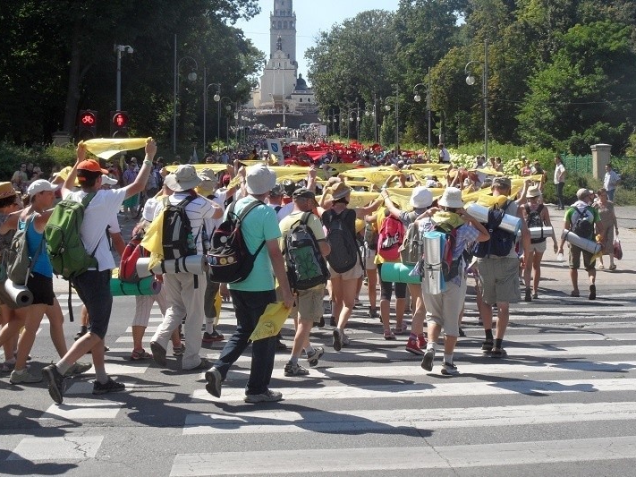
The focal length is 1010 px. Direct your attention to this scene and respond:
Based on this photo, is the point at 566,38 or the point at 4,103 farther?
the point at 566,38

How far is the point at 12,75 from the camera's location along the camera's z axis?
4634cm

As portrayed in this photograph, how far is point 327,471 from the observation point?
6242 mm

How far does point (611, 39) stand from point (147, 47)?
30.0 m

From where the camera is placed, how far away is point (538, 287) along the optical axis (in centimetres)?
1688

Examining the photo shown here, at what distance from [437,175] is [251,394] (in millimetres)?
13836

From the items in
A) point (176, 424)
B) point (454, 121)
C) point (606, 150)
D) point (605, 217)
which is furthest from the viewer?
point (454, 121)

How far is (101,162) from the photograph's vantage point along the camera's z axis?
88.2 ft

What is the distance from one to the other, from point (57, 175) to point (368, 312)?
5.21 meters

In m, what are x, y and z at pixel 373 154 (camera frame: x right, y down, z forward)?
(2.62, -3.97, 47.51)

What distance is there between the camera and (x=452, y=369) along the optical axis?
9242 millimetres

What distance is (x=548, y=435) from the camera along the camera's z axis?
7071 mm

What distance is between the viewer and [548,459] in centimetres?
648

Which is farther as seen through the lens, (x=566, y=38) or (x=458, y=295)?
(x=566, y=38)

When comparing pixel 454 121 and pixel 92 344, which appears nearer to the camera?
pixel 92 344

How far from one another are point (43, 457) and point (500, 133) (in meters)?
70.4

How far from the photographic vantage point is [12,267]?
8.63 m

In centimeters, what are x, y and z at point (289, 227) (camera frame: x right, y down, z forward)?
(-25, -9, 887)

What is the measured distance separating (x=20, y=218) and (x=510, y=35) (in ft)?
223

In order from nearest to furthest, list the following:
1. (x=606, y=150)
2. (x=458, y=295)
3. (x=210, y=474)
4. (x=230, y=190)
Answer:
(x=210, y=474) < (x=458, y=295) < (x=230, y=190) < (x=606, y=150)

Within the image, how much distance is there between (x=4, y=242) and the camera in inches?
374

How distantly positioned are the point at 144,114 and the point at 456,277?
50.1m

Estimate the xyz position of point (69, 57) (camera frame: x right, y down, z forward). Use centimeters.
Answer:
(-1167, -848, 4730)
